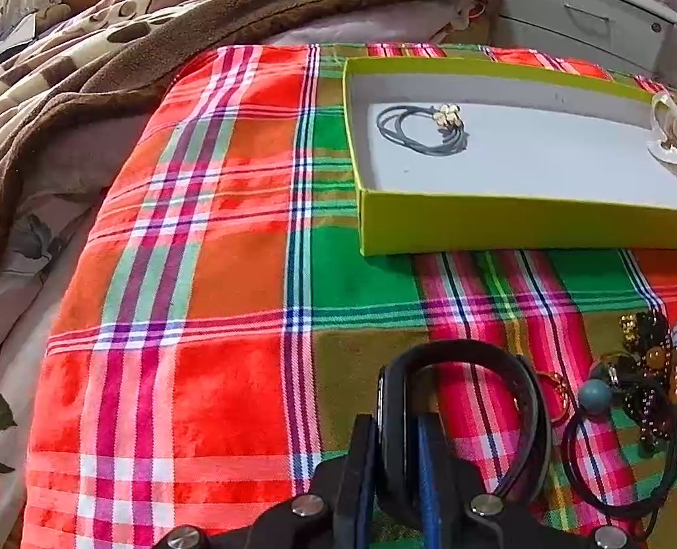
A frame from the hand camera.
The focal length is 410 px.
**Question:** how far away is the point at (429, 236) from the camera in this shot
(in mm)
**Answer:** roughly 159 mm

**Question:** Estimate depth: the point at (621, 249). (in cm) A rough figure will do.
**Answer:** roughly 17 cm

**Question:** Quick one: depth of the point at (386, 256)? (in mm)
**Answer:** roughly 172 mm

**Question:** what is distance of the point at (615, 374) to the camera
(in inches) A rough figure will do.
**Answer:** roughly 5 in

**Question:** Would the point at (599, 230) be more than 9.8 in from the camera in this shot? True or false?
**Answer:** false

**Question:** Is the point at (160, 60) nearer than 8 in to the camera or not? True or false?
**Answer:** false

